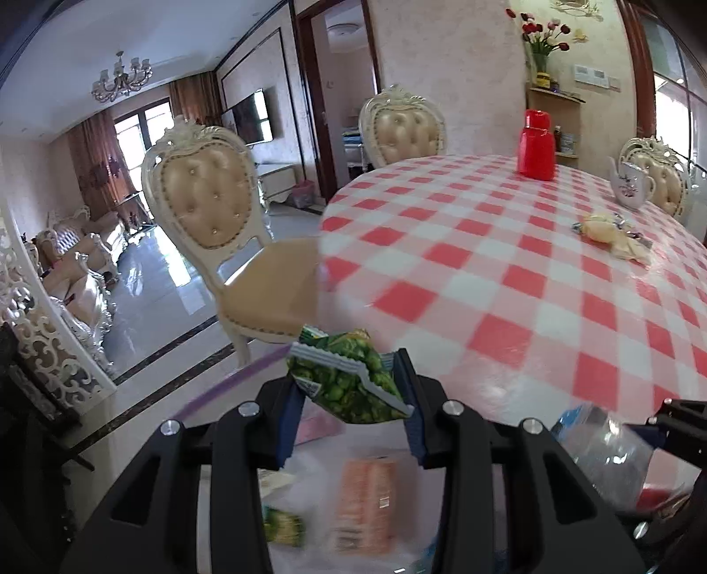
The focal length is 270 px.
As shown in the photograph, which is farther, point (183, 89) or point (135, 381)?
point (183, 89)

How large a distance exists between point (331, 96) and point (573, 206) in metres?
2.651

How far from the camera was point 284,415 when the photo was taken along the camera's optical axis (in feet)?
0.261

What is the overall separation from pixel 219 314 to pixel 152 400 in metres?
0.735

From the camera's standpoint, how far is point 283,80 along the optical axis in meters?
2.234

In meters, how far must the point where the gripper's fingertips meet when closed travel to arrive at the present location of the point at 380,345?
0.119

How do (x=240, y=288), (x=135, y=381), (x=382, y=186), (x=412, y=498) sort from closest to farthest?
1. (x=412, y=498)
2. (x=382, y=186)
3. (x=240, y=288)
4. (x=135, y=381)

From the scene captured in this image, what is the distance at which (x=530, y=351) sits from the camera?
0.684 ft

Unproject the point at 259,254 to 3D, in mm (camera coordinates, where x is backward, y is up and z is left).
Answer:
(-1048, 144, 373)

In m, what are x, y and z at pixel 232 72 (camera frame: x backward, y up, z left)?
(-2.896, 3.397, 1.866)

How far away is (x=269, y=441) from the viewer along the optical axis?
0.068 meters

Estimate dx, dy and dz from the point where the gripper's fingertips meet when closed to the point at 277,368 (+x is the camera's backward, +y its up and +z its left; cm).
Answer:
(-14.3, -4.8, 7.9)

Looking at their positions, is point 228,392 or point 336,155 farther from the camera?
point 336,155

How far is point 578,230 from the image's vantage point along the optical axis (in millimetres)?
386

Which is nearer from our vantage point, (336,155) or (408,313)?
(408,313)

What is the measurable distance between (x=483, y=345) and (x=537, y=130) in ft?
2.636

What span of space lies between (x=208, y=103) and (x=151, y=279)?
12.030 ft

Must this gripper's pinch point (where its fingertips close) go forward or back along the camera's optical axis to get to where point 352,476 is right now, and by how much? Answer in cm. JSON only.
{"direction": "forward", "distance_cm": 8.1}

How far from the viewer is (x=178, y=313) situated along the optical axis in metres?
1.636

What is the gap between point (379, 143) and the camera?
123.3cm

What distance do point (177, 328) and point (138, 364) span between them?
0.373 metres

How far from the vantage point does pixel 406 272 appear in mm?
333

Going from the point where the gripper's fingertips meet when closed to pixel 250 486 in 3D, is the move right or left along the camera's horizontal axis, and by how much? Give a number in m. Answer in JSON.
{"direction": "left", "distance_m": 0.024}

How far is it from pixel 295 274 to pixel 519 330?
2.527 feet

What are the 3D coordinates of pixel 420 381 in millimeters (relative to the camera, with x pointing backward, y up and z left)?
(-94, -34, -25)

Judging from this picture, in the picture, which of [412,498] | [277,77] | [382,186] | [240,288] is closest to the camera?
[412,498]

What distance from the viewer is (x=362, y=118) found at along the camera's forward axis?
116.8 centimetres
